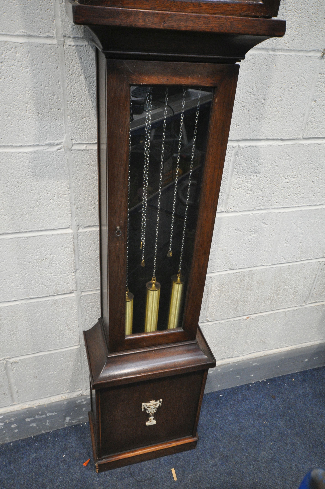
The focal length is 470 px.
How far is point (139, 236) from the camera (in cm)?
143.7
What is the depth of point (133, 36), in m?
1.08
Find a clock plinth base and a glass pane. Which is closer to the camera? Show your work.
Clock plinth base: at (141, 395), depth ≈ 167.3 cm
Glass pane: at (162, 201), depth ≈ 140.8 cm
Compare the depths: 140.8 < 167.3
Closer to the camera: glass pane
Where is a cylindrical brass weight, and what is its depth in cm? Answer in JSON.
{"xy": [175, 301], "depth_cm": 156.5}
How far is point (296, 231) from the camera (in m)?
1.90
